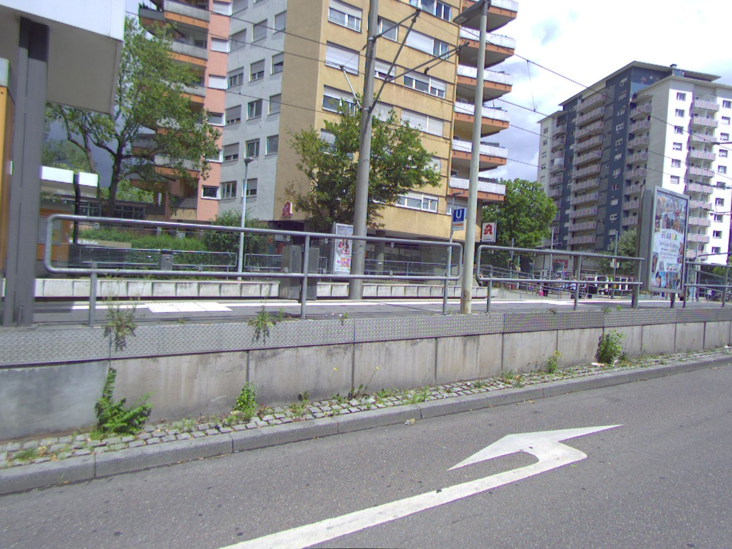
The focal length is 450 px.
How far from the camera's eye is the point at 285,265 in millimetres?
4628

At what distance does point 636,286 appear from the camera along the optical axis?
8512 millimetres

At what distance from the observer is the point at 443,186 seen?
113 ft

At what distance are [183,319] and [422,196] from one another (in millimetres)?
31152

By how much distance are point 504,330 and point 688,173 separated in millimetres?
94314

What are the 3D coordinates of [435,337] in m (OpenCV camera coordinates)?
(0.86, 0.76, 5.64)

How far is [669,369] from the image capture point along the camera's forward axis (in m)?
7.66

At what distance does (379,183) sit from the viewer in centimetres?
2632

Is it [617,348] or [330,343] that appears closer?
[330,343]

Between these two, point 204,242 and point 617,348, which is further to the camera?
point 204,242

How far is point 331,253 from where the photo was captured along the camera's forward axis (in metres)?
17.2

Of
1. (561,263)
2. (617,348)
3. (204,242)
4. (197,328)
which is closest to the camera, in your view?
(197,328)

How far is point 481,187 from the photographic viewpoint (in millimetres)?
35208

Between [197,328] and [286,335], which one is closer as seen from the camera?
[197,328]

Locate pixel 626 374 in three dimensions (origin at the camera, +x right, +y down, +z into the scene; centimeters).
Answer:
(397, 146, 697)

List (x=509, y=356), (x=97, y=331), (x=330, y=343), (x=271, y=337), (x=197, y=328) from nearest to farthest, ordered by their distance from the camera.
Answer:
(x=97, y=331), (x=197, y=328), (x=271, y=337), (x=330, y=343), (x=509, y=356)

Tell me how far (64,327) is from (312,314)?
2387mm

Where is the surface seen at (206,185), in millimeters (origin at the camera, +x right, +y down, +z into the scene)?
(-14094, -7539, 39343)

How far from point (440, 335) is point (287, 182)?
26.2 meters

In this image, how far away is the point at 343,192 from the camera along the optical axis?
24.9 m

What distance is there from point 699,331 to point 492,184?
27288mm

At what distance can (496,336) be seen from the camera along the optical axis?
6.24 metres

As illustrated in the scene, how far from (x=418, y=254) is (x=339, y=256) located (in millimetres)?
19216
